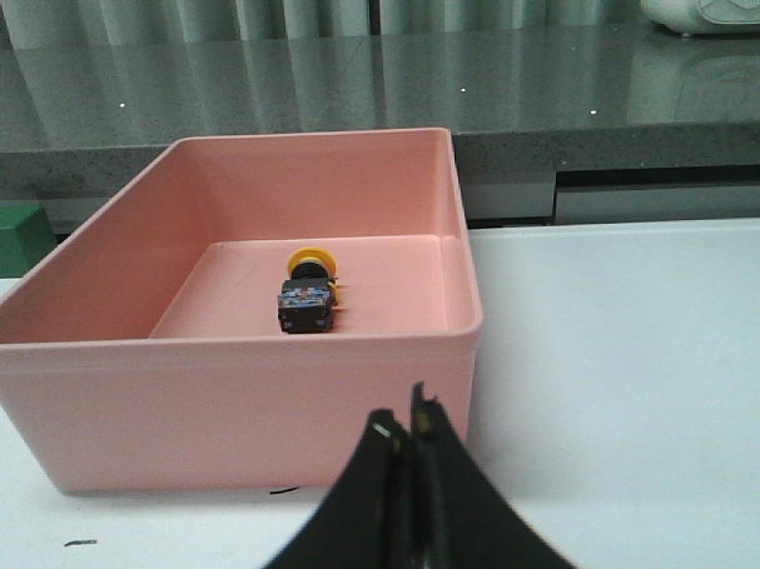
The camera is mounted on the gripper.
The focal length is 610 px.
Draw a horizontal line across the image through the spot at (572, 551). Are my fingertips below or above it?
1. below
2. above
2
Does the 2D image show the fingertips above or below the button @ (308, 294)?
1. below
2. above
1
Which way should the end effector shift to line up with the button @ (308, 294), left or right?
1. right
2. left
2
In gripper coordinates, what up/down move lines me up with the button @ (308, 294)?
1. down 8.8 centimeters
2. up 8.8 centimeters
1
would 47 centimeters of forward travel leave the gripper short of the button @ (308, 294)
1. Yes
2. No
2
